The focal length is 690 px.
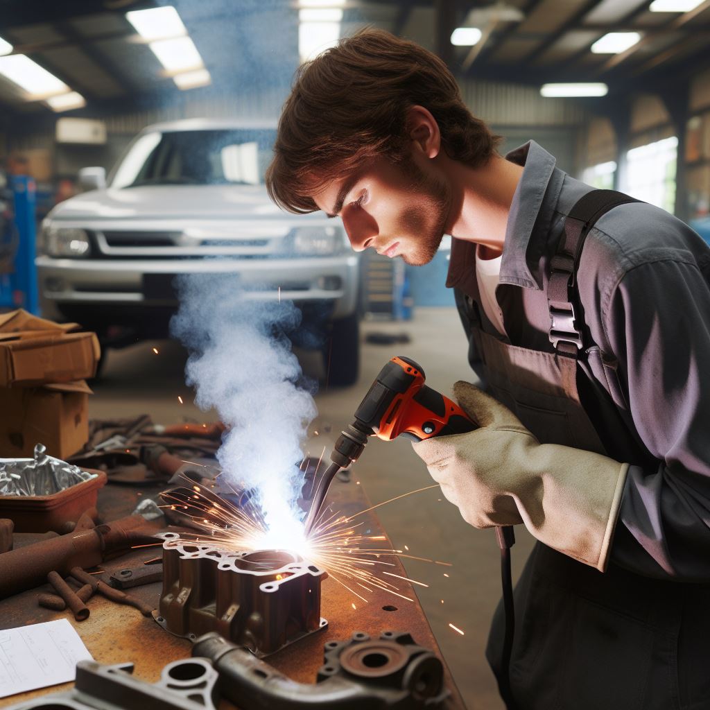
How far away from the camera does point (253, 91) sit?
14906 mm

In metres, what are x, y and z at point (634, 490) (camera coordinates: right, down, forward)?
(0.43, 0.21, 1.07)

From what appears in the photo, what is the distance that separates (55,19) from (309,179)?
27.1ft

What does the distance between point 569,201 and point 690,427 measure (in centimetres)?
47

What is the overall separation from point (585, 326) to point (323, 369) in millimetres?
5022

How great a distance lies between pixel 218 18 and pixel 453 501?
33.8 feet

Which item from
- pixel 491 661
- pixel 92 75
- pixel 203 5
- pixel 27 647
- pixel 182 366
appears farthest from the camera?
pixel 92 75

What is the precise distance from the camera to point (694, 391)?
3.31 ft

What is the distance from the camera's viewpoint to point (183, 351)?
23.7 feet

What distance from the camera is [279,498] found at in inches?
59.3

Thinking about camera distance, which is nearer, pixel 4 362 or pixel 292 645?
pixel 292 645

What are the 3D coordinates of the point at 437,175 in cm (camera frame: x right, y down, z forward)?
(16, -36, 138)

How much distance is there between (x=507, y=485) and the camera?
3.63 feet

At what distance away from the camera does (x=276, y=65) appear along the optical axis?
38.8 ft

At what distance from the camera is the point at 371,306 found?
38.5 ft

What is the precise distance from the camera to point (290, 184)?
1.43m

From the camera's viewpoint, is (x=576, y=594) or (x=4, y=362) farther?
(x=4, y=362)

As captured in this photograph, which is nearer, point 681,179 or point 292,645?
point 292,645

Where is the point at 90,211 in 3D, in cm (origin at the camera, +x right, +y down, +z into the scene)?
(-180, -98, 470)

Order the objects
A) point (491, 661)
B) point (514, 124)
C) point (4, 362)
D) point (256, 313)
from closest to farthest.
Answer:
point (491, 661)
point (4, 362)
point (256, 313)
point (514, 124)

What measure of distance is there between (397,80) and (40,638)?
115cm

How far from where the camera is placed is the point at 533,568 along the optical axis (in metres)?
1.42

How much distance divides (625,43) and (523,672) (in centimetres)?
1365
